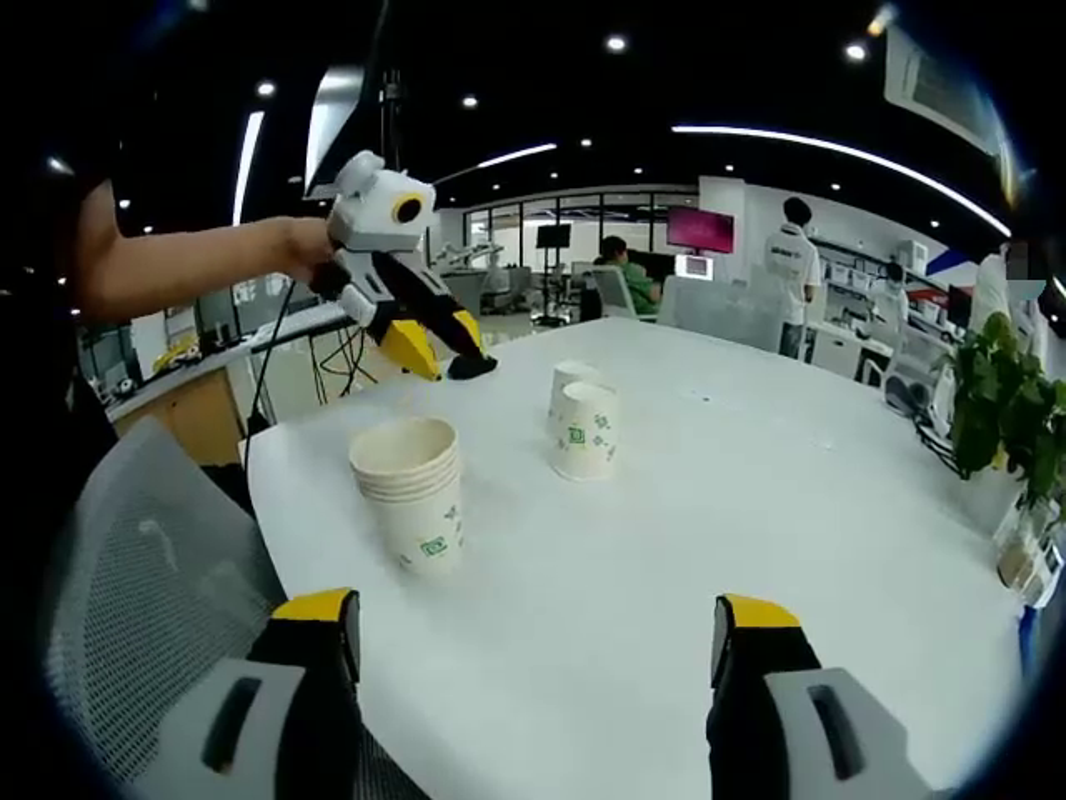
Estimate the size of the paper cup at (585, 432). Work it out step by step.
True span: about 9.6 cm
Edge pixels: (580, 478), (592, 384)
Apparent span = sqrt((592 - 580)^2 + (478 - 384)^2) = 95 px
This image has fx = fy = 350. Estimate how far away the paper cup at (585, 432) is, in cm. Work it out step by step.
Depth = focal length * true span / apparent span = 350 * 9.6 / 95 = 35.4 cm
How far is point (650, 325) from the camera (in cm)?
113.3
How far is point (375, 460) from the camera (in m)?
0.220
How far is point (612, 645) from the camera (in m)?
0.188
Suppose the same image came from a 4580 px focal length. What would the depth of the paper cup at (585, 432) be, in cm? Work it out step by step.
Depth = focal length * true span / apparent span = 4580 * 9.6 / 95 = 462.8 cm
